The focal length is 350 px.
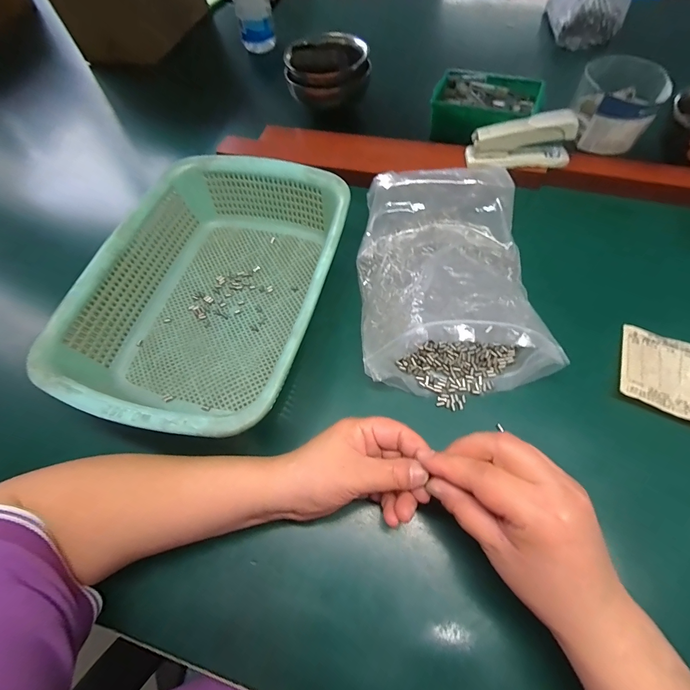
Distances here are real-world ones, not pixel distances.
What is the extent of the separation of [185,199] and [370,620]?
449 millimetres

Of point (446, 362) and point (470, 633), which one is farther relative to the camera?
point (446, 362)

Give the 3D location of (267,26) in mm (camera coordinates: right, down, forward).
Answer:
(-145, -593, 647)

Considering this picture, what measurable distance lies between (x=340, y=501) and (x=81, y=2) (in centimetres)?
88.1

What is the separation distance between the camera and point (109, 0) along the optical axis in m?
0.579

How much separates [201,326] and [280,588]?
264 mm

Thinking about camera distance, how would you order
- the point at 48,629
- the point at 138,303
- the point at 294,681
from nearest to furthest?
1. the point at 48,629
2. the point at 294,681
3. the point at 138,303

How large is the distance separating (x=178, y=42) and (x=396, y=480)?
3.069 feet

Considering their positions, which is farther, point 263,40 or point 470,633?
point 263,40

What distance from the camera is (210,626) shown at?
25.4 cm

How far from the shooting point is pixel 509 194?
38.5 centimetres

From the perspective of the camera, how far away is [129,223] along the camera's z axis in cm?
35.5

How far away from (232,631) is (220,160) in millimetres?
439

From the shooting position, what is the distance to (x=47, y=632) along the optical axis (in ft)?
0.651

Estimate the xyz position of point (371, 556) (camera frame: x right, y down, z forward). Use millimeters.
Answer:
(21, 165, 271)

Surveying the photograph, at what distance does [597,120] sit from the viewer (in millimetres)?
420

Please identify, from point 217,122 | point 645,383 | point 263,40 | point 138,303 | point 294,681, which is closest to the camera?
point 294,681

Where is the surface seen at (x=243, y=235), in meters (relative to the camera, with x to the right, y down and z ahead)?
(-0.127, -0.138, 0.436)

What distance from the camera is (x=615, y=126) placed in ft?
1.354

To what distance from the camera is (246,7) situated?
621 mm

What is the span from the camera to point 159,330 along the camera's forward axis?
15.05 inches

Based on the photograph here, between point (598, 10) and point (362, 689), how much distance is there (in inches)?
38.90

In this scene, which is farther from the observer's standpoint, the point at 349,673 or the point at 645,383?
the point at 645,383
